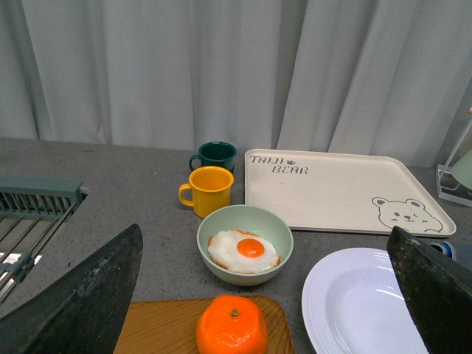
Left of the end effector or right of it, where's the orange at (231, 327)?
Left.
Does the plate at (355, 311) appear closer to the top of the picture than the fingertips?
No.
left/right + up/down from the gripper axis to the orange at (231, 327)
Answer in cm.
Left: 1.4 centimeters; down: 20.0 centimeters.
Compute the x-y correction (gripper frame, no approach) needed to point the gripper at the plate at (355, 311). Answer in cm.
Right: 14.6 centimeters; down: 27.1 centimeters.
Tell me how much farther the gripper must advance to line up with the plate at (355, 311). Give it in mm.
166 millimeters.
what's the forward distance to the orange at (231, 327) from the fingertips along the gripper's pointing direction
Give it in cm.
9.7 centimeters.
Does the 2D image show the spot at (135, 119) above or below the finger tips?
Above.
